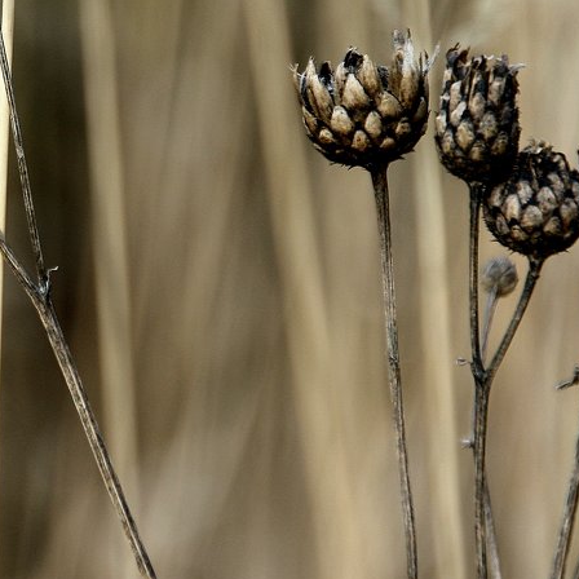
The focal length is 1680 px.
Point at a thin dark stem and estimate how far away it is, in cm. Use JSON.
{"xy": [12, 104], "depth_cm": 26.2}
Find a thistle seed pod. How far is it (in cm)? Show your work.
Location: (366, 106)
Edge pixels: (304, 129), (427, 82)
Size in pixels = √((427 - 304)² + (129 - 82)²) = 132 px
Actual size ≈ 1.9 cm
Distance from the camera = focal length · actual size / size in pixels = 1680 · 1.9 / 132 = 24.2 cm
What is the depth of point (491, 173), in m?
0.26
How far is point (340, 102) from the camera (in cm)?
24.8
